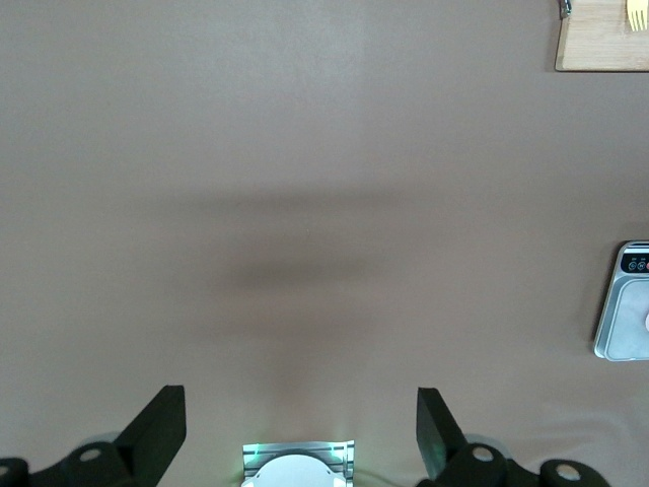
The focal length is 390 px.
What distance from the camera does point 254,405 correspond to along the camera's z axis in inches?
25.26

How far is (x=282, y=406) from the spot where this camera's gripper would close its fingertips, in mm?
526

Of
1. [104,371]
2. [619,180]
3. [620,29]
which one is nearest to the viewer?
[620,29]

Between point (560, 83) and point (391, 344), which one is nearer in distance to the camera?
point (560, 83)

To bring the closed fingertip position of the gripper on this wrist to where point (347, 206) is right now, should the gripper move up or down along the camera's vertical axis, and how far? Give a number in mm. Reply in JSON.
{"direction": "up", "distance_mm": 120}

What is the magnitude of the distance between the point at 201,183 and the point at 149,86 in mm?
130

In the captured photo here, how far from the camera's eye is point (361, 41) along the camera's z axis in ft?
1.572

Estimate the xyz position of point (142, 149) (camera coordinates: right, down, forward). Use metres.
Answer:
(-0.238, -0.126, 0.502)

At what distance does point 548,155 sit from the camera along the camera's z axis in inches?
21.38

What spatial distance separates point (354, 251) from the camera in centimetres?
56.7

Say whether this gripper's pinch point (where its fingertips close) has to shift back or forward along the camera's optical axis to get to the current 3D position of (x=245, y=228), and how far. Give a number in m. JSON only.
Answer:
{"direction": "forward", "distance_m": 0.381}

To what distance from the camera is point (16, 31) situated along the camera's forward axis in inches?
17.73

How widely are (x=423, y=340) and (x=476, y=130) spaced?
12.76 inches

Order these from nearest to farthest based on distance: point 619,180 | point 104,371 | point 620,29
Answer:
point 620,29
point 619,180
point 104,371

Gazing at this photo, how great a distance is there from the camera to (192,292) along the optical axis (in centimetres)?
56.9

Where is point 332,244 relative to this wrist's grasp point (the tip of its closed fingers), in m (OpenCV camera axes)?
(0.017, -0.068, 0.397)

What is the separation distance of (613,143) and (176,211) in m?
0.610

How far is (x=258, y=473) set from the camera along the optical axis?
679mm

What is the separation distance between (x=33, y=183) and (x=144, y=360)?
0.292 meters

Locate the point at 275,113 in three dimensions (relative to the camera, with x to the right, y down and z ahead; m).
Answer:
(-0.067, -0.172, 0.499)

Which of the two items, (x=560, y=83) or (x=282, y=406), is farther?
(x=282, y=406)

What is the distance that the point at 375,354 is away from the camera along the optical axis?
0.627m

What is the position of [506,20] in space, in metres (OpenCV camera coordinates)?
(0.222, -0.282, 0.483)

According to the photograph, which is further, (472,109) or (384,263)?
(384,263)

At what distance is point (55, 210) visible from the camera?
518 millimetres

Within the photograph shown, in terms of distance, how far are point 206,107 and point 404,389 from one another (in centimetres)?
52.4

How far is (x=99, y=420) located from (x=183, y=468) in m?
0.163
